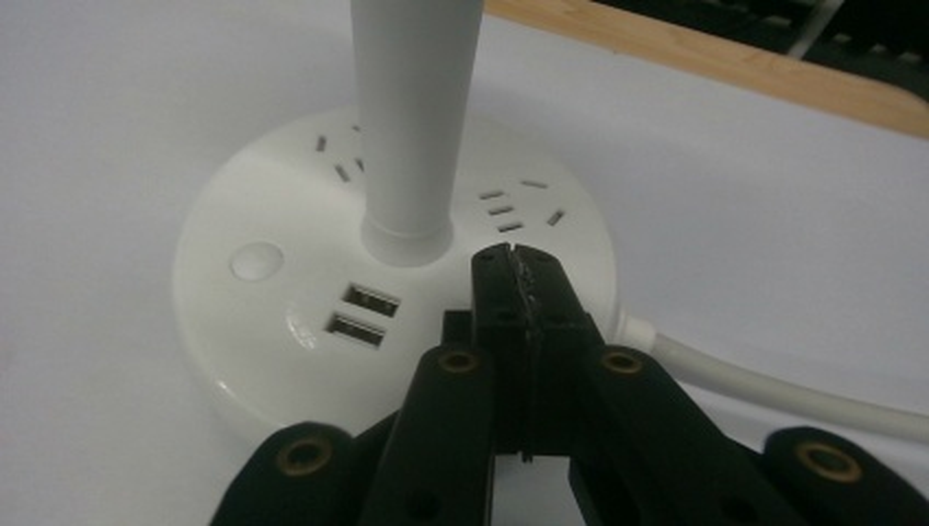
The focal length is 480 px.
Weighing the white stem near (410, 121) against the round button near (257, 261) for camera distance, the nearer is the white stem.
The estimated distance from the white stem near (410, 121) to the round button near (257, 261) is 2 inches.
